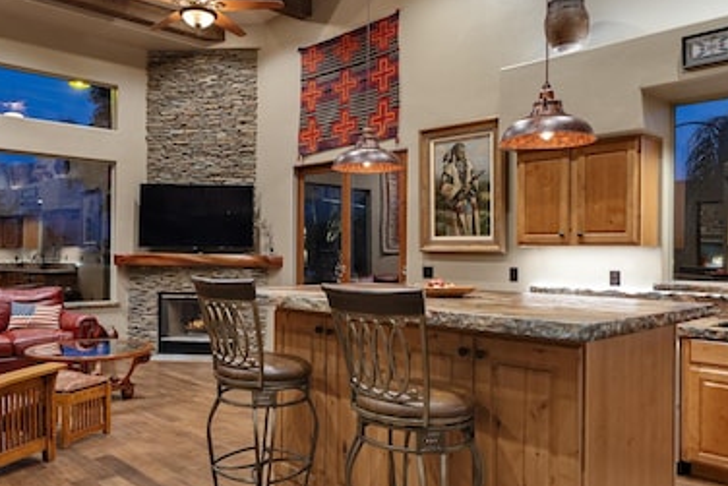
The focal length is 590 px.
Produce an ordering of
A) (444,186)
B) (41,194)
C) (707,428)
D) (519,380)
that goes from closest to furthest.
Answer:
1. (519,380)
2. (707,428)
3. (444,186)
4. (41,194)

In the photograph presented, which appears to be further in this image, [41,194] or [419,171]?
[41,194]

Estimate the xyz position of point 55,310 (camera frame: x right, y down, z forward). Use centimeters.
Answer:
(-306, 67, 561)

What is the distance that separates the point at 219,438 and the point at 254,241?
340 centimetres

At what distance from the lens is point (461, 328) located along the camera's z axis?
7.09 ft

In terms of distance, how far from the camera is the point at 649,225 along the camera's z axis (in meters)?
4.16

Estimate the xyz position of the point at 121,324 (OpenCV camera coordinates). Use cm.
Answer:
(-296, 99, 696)

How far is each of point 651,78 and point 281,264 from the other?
13.9ft

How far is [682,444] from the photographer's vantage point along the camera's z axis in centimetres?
366

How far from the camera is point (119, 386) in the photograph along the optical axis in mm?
4991

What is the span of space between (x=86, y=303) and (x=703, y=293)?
6067 mm

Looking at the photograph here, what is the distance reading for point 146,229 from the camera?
7.01m

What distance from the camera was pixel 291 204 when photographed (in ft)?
22.4

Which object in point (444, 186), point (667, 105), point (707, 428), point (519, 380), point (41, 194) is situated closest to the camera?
point (519, 380)

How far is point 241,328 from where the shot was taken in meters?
2.51

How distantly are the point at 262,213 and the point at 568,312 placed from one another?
527 cm

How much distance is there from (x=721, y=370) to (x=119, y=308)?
238 inches

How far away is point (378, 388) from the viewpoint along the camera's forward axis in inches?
82.6

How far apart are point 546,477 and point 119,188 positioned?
6317 millimetres

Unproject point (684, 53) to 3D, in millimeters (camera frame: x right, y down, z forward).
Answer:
(1929, -1152, 3792)

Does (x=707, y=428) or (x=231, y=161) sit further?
(x=231, y=161)

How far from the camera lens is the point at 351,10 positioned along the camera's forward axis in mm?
6304

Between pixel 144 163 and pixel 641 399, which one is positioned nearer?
pixel 641 399
